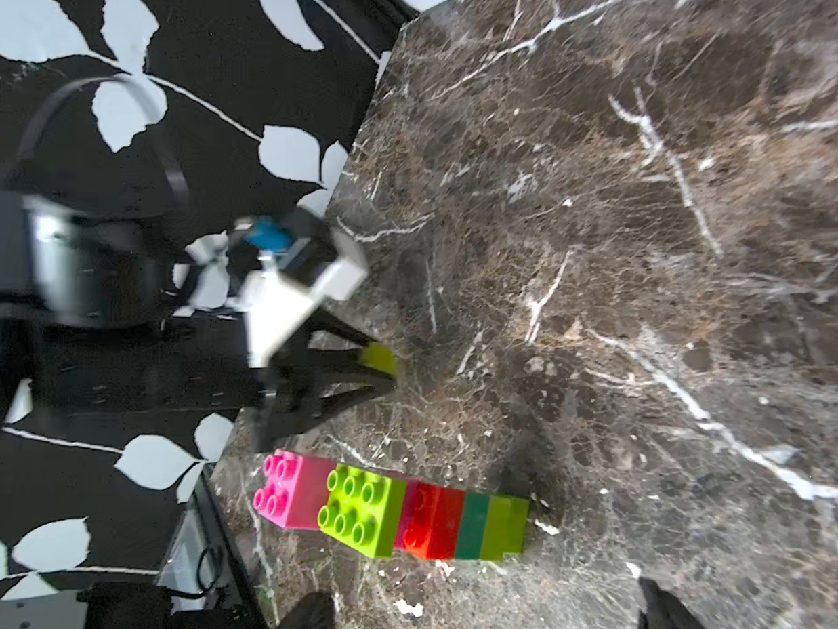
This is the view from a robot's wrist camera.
How much further along its pointing direction must the tool tip go to reach the level of the pink brick at column 292, row 499 (m)? A rough figure will do.
About 0.10 metres

Depth of the lime green brick at column 360, row 516 from the viewer (m)? A rough figure will do.
About 0.21 metres

Do I correct left or right to get aligned with the lime green brick at column 360, row 516?
Left

With respect to the gripper, is the pink brick at column 292, row 499 located on the left or on the right?
Left

